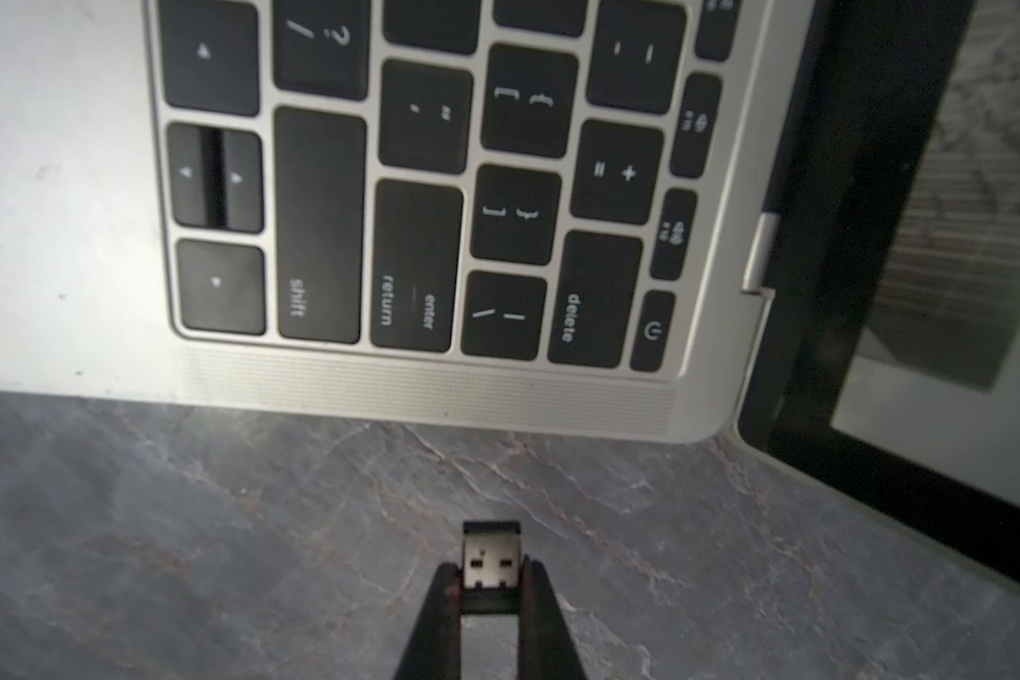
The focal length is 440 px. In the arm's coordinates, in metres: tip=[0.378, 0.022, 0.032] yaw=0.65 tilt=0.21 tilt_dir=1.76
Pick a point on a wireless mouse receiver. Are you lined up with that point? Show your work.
Wireless mouse receiver: pixel (492, 561)
Spot straight below the gripper: (484, 592)
Error right in the picture ≈ 0.002 m
Error up in the picture ≈ 0.010 m
Picture right, in the arm's axes = (cos(yaw), sin(yaw)) = (cos(0.65), sin(0.65)) = (0.796, 0.605)
Picture up, in the arm's axes = (-sin(yaw), cos(yaw)) = (-0.605, 0.796)
Move = error right × picture right + error up × picture up = 0.002 × (0.796, 0.605) + 0.010 × (-0.605, 0.796) = (-0.004, 0.009) m
Target = tip + move = (0.378, 0.022) + (-0.004, 0.009) = (0.374, 0.031) m
Distance to move = √((-0.004)² + 0.009²) = 0.010 m
Lined up (within 0.02 m)? 0.010 < 0.02, so yes
